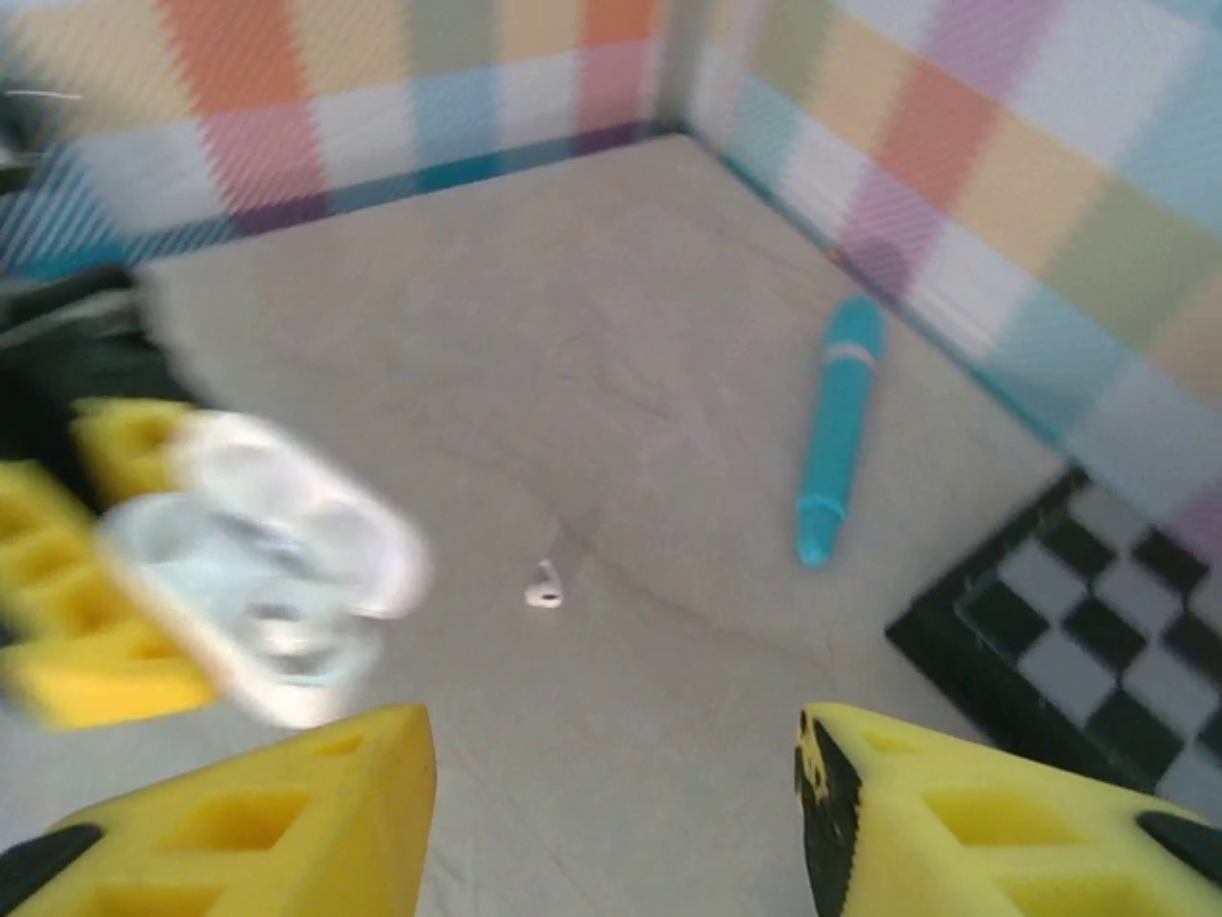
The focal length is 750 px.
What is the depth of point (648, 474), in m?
0.504
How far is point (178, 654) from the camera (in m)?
0.153
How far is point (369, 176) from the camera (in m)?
0.698
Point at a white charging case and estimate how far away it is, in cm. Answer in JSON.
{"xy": [260, 562], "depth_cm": 15.5}
